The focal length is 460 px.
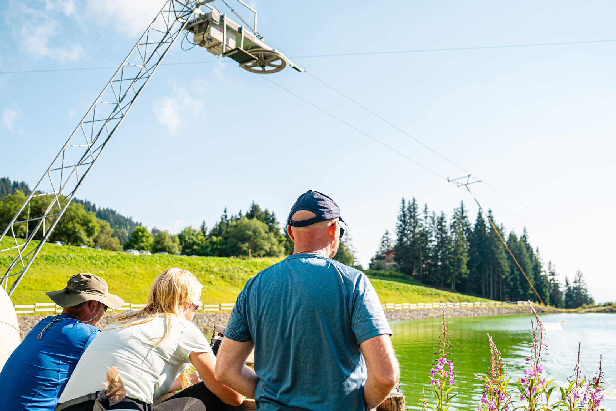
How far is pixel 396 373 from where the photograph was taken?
1.52 metres

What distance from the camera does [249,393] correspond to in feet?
6.03

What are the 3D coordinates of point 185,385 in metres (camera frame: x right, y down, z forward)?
(-0.64, 0.94, 2.41)

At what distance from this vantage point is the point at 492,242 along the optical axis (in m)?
68.2

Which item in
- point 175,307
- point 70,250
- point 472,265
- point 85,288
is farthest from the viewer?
point 472,265

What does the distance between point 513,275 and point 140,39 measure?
71880 millimetres

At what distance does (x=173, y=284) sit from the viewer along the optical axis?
7.43ft

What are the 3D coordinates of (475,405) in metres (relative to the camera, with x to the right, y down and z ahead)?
(3.12, 3.71, 8.29)

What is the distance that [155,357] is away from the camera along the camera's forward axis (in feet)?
6.85

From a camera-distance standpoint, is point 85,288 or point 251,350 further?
point 85,288

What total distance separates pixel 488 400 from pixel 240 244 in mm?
67360

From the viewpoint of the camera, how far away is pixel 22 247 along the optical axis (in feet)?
32.1

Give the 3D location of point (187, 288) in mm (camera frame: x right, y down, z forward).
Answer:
(-596, 411, 2292)

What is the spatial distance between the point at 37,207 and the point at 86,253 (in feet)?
87.6

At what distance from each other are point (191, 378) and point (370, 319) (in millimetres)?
1368

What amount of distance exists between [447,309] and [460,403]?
35.5 m

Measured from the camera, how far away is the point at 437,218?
71.7 metres

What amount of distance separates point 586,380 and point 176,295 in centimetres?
240

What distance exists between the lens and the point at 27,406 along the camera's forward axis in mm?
2446

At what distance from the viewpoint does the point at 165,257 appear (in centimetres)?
3687

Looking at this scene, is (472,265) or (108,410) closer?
(108,410)

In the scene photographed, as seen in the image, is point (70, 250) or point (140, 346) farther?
point (70, 250)

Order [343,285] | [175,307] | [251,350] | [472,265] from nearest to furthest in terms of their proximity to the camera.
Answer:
[343,285]
[251,350]
[175,307]
[472,265]
